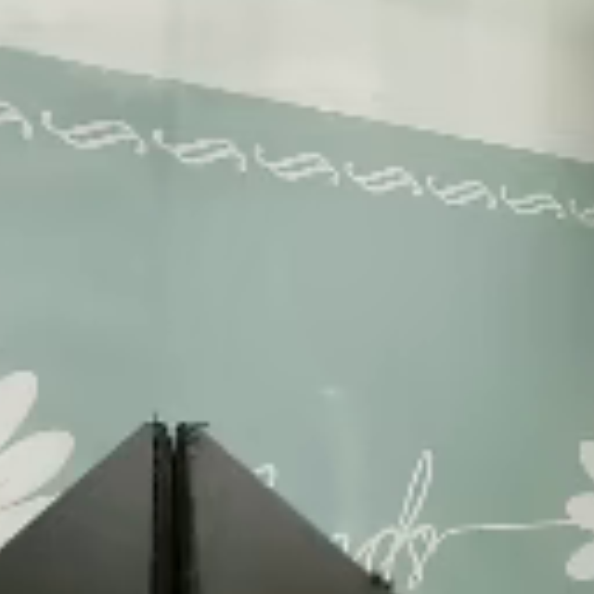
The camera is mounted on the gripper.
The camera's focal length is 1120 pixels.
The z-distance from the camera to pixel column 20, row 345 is 28.5cm.
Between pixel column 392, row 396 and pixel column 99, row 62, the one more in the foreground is pixel column 99, row 62.
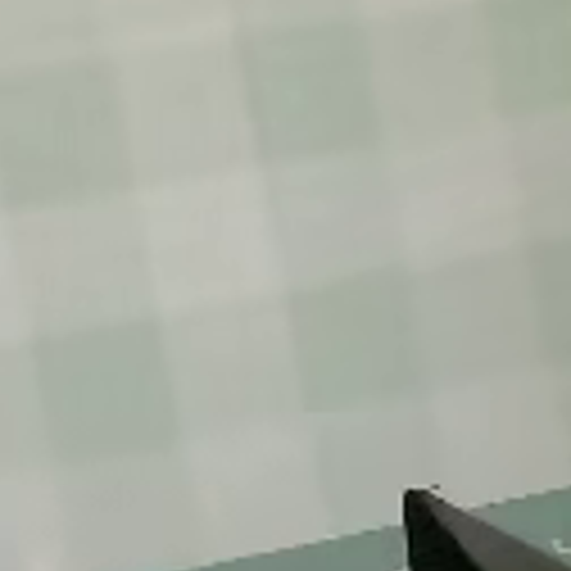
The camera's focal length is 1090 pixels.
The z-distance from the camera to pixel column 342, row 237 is 33.7cm.
